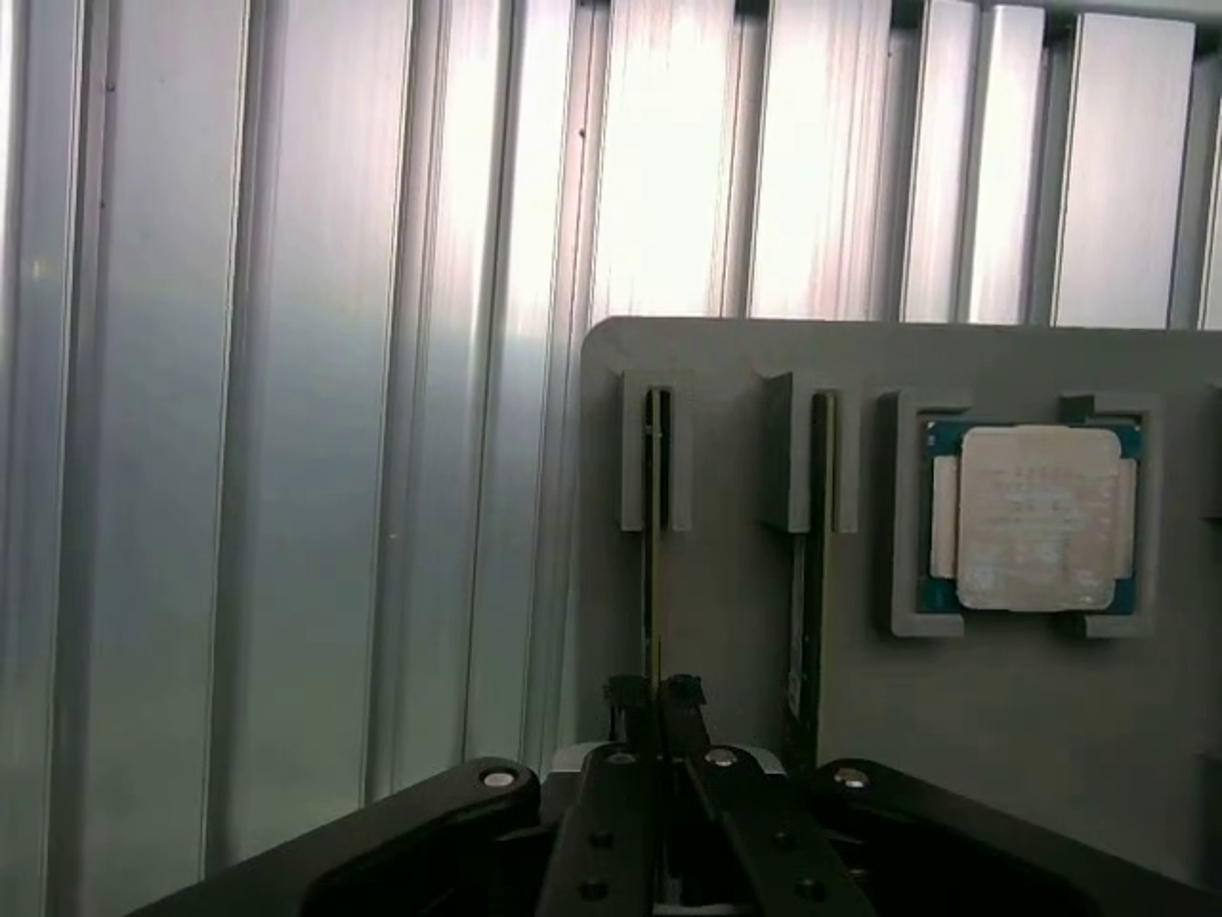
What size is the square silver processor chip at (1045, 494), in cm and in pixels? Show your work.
Real span: about 4.4 cm
Edge pixels: (1042, 612), (1048, 425)
Span in pixels = sqrt((1048 - 1042)^2 + (612 - 425)^2) = 187 px
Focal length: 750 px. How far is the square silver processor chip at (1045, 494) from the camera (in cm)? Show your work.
Distance from the camera = focal length * real span / span in pixels = 750 * 4.4 / 187 = 17.6 cm
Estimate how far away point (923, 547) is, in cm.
17.7
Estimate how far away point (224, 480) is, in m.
0.187
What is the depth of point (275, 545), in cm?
18.8
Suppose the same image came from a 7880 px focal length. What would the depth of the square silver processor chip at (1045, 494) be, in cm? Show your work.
Distance from the camera = focal length * real span / span in pixels = 7880 * 4.4 / 187 = 185.4 cm
